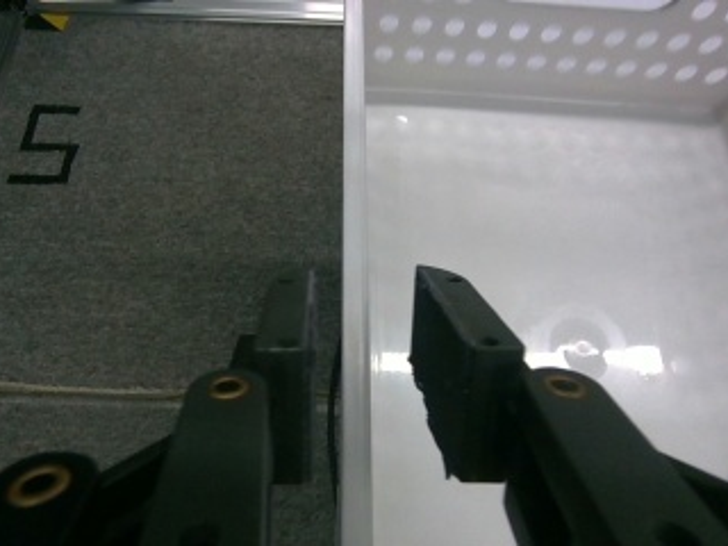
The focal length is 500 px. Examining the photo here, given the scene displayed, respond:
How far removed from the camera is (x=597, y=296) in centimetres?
21.9

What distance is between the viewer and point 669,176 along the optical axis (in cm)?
25.0

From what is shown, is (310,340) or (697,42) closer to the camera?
(310,340)

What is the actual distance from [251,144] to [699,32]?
0.916 m

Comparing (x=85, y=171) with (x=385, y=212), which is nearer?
(x=385, y=212)

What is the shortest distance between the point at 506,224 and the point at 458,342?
6.12 inches

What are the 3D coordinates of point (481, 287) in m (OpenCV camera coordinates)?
(0.049, 0.006, 0.214)

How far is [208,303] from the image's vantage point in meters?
0.882

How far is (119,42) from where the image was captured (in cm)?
111.8

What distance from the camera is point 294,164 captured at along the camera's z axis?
1035 mm

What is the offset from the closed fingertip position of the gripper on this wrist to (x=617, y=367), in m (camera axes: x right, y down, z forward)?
(0.101, 0.031, 0.093)

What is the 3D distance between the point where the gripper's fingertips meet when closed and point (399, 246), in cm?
10.6

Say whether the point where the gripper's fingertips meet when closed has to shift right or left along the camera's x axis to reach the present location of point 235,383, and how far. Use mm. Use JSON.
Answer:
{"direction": "left", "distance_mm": 20}

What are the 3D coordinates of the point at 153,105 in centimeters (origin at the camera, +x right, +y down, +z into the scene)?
(-46.5, -36.9, 105.3)

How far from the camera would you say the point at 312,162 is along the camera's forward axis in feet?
3.432

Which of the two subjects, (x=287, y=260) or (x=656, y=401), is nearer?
(x=656, y=401)

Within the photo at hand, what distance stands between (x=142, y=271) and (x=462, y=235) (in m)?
0.810

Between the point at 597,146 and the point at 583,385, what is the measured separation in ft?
0.691

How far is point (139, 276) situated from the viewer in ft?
2.908

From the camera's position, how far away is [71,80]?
1057 millimetres

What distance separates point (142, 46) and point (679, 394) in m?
1.265

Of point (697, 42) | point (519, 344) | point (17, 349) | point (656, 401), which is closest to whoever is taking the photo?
point (519, 344)

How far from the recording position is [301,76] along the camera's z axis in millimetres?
1143

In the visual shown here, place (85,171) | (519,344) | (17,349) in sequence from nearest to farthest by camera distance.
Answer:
(519,344), (17,349), (85,171)

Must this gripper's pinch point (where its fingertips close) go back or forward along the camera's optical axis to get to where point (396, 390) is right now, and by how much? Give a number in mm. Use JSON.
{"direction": "forward", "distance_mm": 79}

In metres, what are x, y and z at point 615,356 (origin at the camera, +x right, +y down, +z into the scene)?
(0.102, 0.034, 0.209)

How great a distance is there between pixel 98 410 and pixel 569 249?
0.804 metres
